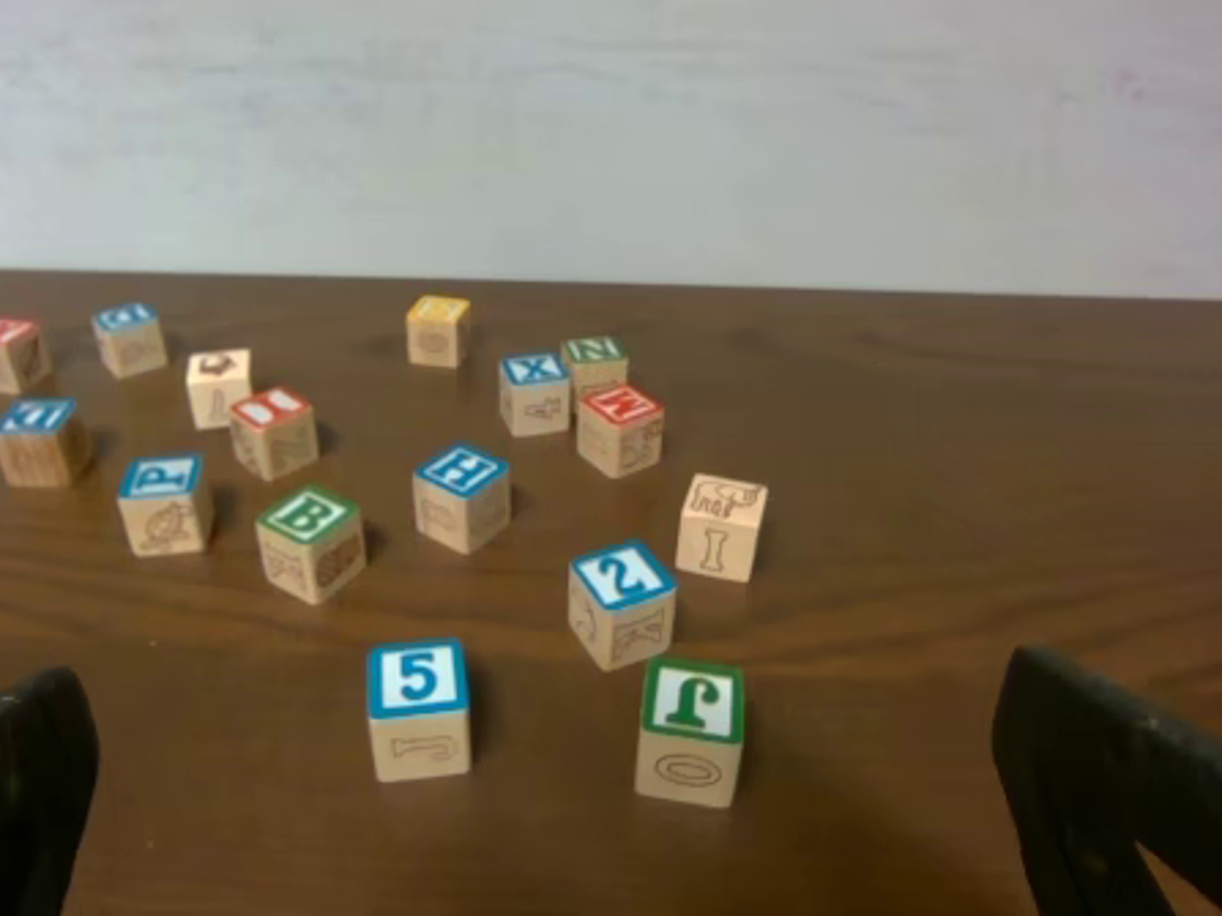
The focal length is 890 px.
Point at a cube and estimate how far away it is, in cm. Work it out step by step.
Position in the image: (416, 674)
Endpoints: (416, 644), (422, 778)
Size in pixels = sqrt((422 - 416)^2 + (778 - 644)^2) = 134 px
Actual size: about 4.1 cm
Distance = focal length * actual size / size in pixels = 890 * 4.1 / 134 = 27.2 cm
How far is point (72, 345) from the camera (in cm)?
53.7
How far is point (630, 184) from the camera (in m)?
0.58
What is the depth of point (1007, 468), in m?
0.42
